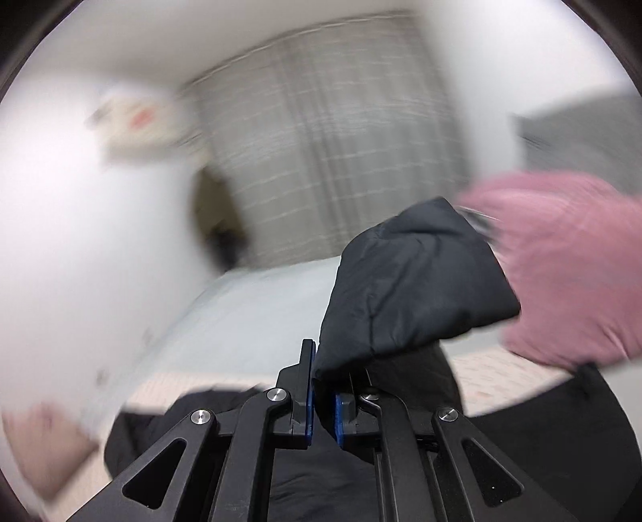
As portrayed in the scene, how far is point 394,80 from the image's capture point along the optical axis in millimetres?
1615

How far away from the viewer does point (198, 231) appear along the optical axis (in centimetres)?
203.6

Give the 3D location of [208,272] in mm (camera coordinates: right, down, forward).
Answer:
(-1085, -91, 2187)

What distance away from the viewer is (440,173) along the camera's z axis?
187.4 cm

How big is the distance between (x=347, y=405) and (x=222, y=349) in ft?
2.48

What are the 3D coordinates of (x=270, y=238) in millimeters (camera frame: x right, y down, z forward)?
(-516, -420, 2372)

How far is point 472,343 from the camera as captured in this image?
47.2 cm

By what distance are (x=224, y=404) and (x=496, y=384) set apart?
0.55m

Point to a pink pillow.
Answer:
(570, 273)

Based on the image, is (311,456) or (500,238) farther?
(500,238)

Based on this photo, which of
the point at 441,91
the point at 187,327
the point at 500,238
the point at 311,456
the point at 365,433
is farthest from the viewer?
the point at 441,91

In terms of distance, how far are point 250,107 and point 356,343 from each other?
2.64 metres

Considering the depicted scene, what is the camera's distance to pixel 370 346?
3.06 inches

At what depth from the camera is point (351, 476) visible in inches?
9.66

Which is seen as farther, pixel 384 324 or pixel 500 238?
pixel 500 238

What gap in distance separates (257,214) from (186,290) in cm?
99.3

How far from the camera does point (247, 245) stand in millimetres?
2435

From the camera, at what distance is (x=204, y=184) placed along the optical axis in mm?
2029
